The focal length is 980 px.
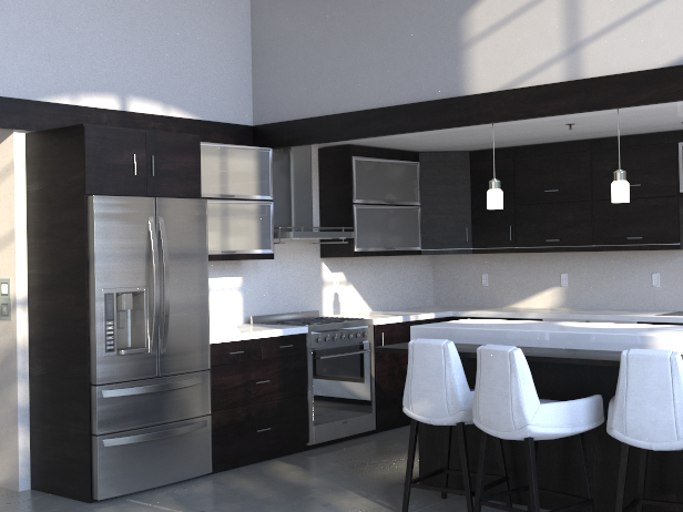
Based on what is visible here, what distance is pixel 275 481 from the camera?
20.1ft

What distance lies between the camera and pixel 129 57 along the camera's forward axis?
6698mm

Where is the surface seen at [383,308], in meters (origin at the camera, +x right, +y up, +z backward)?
(0.37, -0.47, -8.75)

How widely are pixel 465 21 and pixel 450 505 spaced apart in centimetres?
301

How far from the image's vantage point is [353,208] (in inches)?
312

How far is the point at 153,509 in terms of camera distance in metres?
5.55

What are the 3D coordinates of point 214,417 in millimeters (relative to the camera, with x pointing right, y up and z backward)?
(-813, -1034, -6370)

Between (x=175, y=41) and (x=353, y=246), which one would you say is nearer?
(x=175, y=41)

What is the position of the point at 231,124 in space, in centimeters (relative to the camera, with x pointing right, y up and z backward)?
(-82, 98, -736)

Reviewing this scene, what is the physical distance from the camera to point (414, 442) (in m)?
5.24

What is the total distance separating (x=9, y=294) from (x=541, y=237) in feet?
14.0

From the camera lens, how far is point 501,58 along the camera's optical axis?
608 centimetres

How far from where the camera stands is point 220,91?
7313mm

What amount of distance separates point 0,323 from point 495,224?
4.19 meters

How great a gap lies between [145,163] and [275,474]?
6.98ft

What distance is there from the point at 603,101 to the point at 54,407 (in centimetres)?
370

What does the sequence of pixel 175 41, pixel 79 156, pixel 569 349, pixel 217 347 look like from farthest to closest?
pixel 175 41 > pixel 217 347 > pixel 79 156 > pixel 569 349

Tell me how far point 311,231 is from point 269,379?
4.52 feet

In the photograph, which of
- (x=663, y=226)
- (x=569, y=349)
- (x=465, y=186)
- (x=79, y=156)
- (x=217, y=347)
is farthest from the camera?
(x=465, y=186)

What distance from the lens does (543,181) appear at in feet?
26.7

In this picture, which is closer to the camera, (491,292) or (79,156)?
(79,156)

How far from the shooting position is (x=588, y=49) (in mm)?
5695

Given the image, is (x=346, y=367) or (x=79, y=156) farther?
(x=346, y=367)
